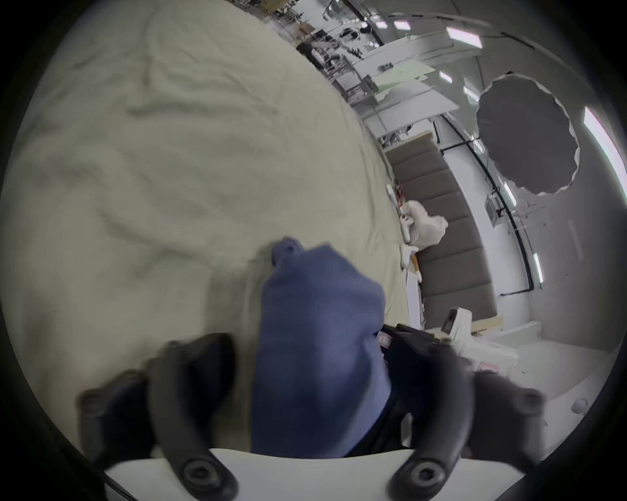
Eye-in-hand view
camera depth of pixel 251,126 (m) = 0.159
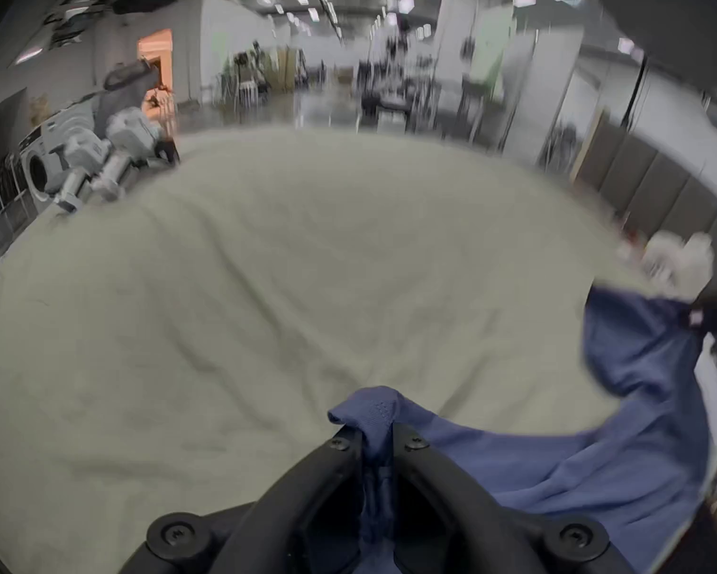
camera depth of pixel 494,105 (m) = 2.910
